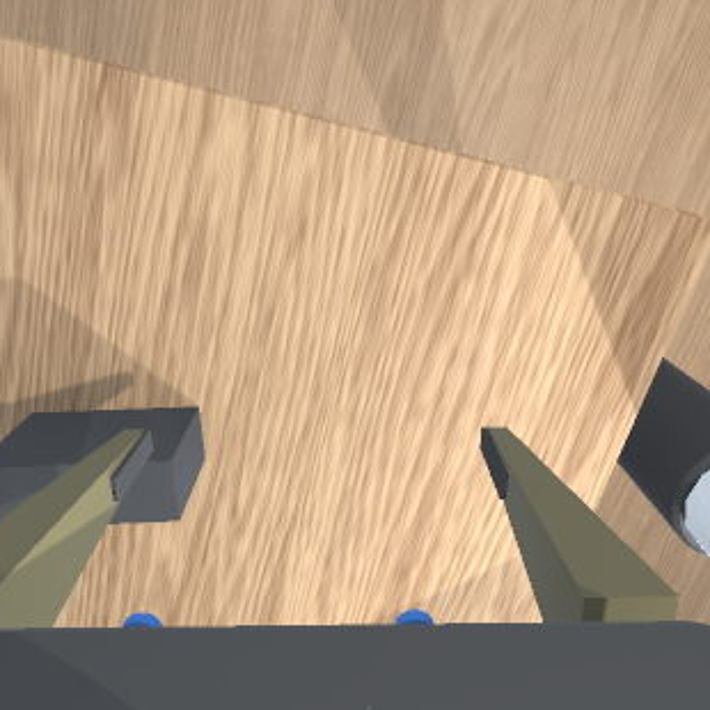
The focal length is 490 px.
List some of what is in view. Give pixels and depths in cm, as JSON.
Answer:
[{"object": "block", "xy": [79, 436], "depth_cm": 28.5}]

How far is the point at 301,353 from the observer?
29.5cm

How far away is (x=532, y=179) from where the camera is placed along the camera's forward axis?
252mm

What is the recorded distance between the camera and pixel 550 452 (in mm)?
331

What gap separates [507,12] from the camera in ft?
2.884

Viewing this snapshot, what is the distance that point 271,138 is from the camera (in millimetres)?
239

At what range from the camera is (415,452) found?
32.8 cm
